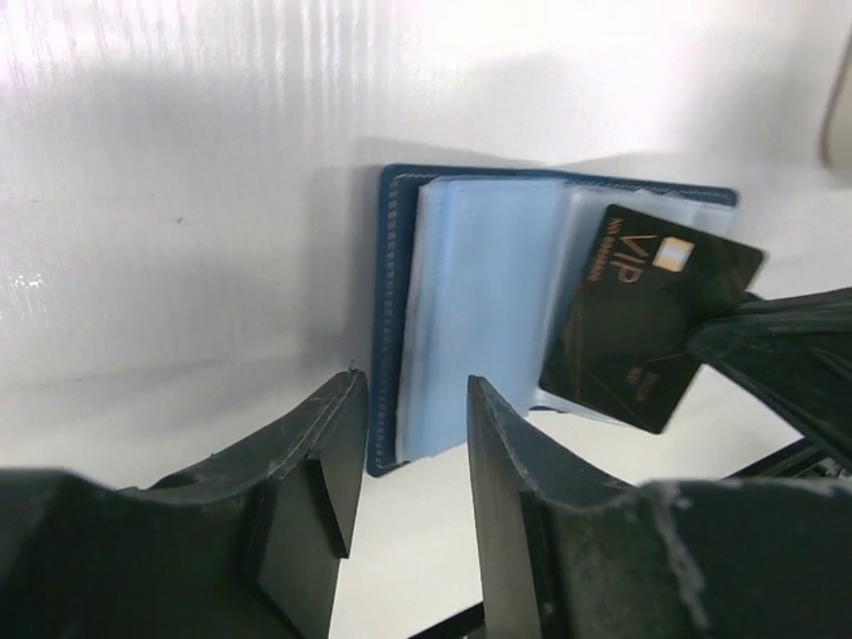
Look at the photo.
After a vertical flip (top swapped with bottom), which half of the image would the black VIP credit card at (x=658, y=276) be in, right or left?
right
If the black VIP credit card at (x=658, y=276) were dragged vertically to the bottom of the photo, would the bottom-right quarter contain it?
yes
